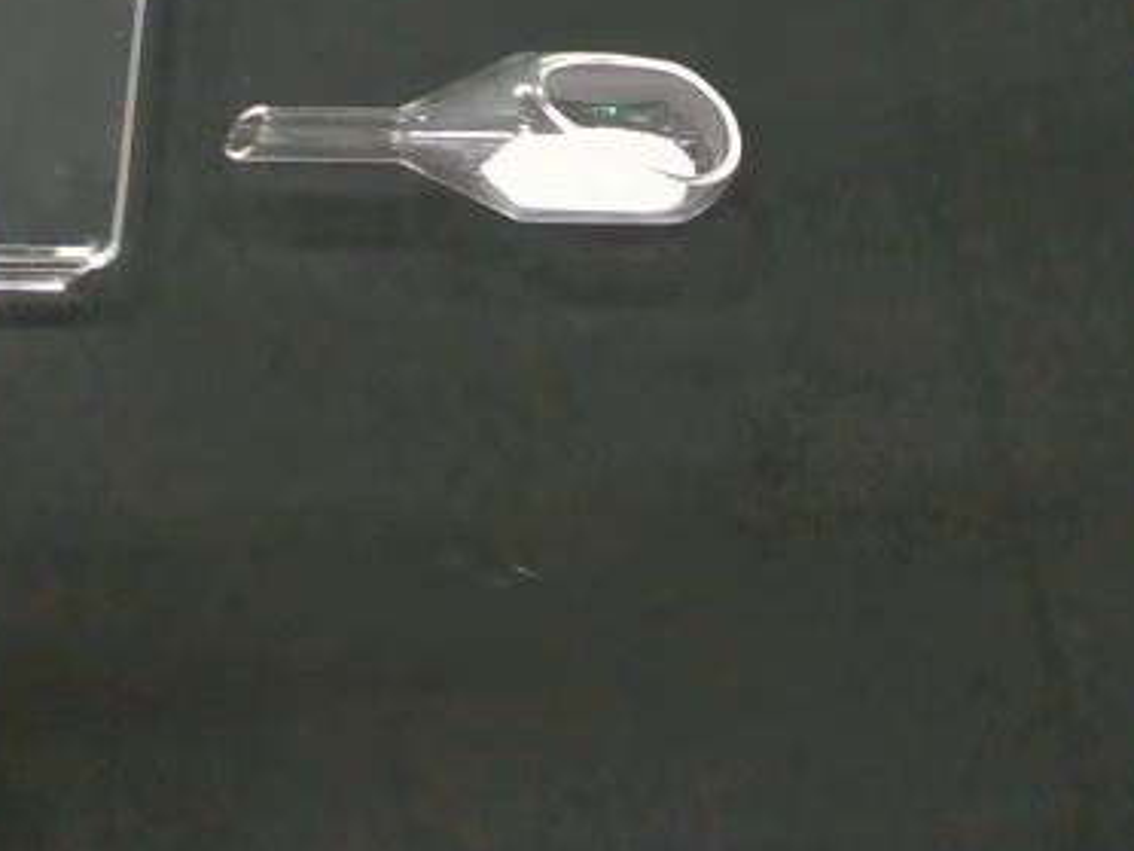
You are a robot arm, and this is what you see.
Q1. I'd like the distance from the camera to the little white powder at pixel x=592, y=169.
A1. Around 39.4 cm.

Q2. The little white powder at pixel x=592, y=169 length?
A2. About 4.6 cm, I think.

